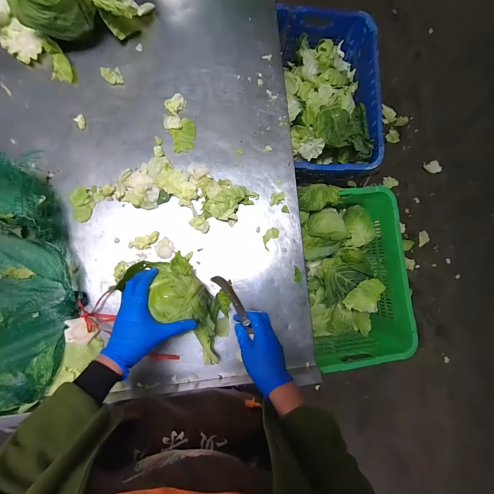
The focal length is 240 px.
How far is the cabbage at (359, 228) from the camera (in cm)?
91.9
